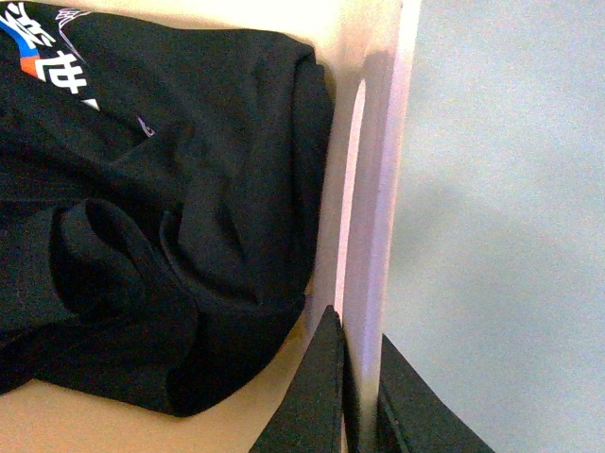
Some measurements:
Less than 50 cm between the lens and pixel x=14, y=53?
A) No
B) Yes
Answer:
B
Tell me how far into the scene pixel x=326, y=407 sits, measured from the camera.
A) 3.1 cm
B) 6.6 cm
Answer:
B
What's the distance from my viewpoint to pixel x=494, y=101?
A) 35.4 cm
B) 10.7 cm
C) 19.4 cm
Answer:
A
